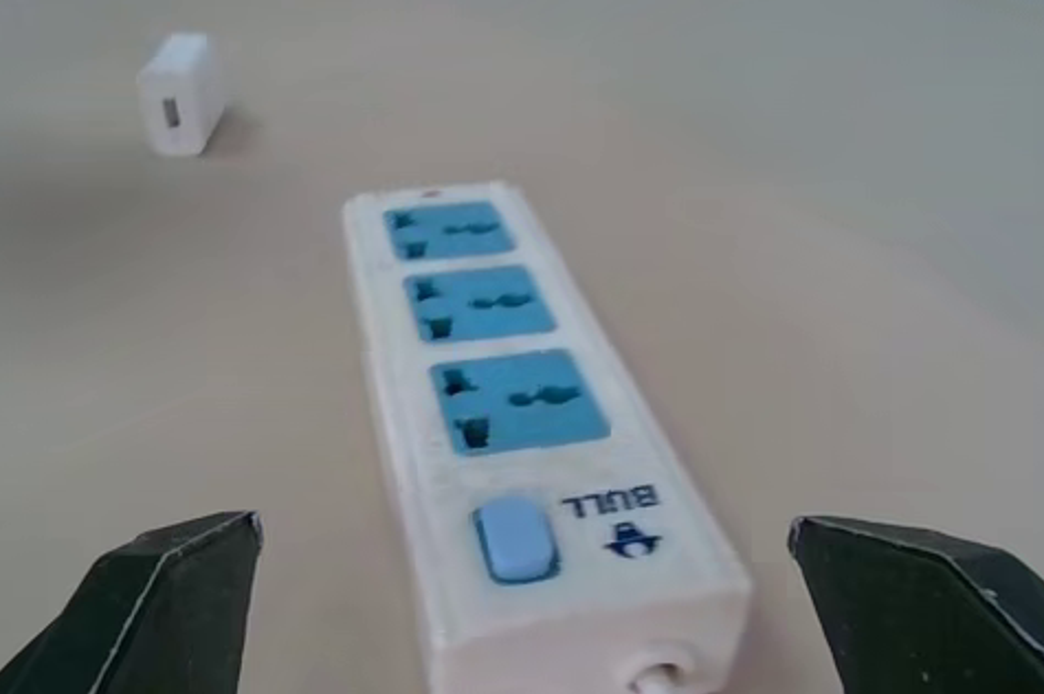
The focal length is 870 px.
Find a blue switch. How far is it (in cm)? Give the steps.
Pixel: (511, 523)
Edges: (481, 549), (549, 530)
Apparent size = sqrt((549 - 481)**2 + (549 - 530)**2) = 71 px
True size ~ 1.2 cm
Distance = focal length * true size / apparent size = 870 * 1.2 / 71 = 14.7 cm
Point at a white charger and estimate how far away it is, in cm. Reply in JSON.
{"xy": [179, 82], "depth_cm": 35.6}
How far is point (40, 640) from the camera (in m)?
0.066
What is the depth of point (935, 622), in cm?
7.6
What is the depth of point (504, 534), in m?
0.149
